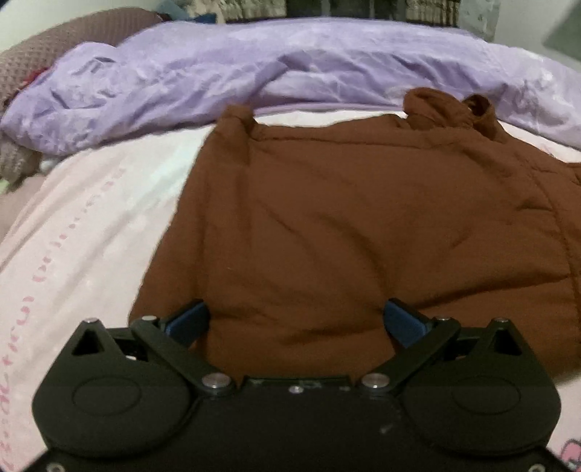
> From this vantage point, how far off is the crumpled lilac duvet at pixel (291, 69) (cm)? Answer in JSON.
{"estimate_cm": 38.2}
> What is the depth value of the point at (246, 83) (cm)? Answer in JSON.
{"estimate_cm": 36.8}
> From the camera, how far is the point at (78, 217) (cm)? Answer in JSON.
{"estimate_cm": 27.2}
